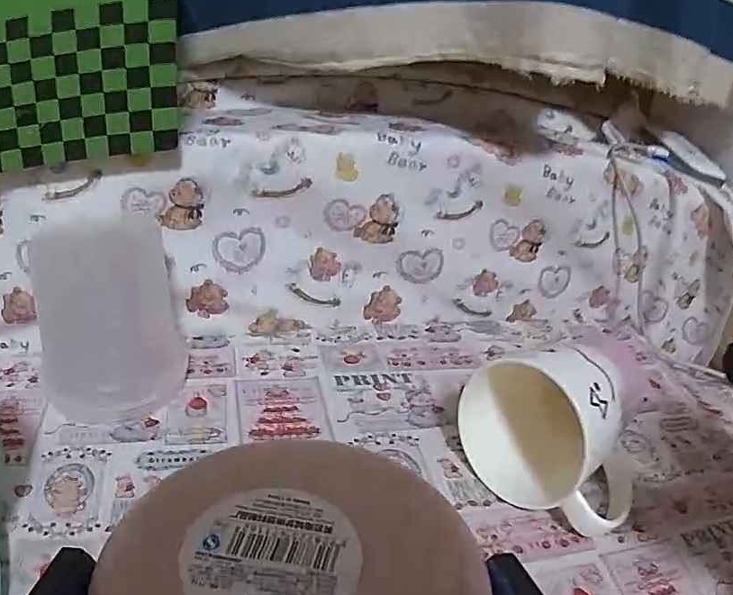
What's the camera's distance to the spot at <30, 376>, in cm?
approximately 32.5 centimeters
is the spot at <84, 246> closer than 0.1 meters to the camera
no
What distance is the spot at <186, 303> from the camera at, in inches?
approximately 14.7 inches
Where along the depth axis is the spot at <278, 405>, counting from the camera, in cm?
approximately 33.0 centimeters
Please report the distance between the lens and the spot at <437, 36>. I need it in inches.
approximately 14.0 inches
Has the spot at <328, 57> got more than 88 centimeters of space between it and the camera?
no
